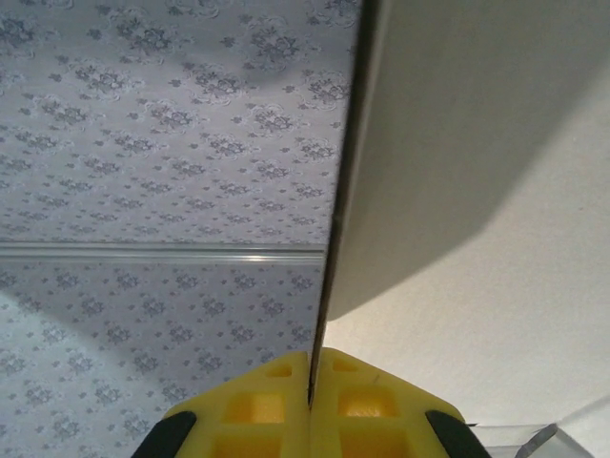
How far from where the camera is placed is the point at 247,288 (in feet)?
2.770

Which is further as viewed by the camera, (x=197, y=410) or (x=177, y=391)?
(x=177, y=391)

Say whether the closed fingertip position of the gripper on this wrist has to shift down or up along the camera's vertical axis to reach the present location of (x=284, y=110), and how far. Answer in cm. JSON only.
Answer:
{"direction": "up", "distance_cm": 18.4}

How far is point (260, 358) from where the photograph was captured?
784 millimetres

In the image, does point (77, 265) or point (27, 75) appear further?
point (77, 265)

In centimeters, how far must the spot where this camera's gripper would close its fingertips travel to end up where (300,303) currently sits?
75.8

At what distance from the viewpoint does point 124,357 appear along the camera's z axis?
762 mm

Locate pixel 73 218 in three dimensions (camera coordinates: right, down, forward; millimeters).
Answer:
(-454, -20, 721)

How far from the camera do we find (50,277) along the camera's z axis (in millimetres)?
815

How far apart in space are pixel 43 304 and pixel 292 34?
780 mm

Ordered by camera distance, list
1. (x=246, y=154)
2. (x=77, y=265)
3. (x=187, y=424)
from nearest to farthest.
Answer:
(x=187, y=424)
(x=246, y=154)
(x=77, y=265)

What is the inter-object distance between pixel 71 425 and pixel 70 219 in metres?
0.394

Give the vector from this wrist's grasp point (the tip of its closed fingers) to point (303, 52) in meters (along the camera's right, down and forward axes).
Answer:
(-0.004, -0.221, 0.294)

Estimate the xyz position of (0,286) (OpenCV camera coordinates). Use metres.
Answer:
(-0.662, 0.124, 0.797)

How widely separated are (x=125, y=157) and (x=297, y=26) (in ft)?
1.087

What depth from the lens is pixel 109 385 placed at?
29.06 inches

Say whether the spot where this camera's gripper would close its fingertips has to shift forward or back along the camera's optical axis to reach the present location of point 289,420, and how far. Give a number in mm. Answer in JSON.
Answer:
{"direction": "back", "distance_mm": 31}

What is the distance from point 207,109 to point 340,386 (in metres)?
0.446

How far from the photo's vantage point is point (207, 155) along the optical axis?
0.546 m

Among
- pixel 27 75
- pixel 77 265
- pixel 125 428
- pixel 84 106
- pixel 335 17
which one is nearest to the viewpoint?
pixel 335 17

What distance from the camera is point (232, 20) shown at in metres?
0.354

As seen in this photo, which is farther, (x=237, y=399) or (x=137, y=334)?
(x=137, y=334)

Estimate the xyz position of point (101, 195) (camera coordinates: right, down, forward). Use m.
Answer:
(-0.355, -0.059, 0.641)

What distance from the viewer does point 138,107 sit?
1.489 ft

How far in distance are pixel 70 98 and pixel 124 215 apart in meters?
0.311

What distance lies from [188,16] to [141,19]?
4.5cm

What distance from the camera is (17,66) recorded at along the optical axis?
39.5cm
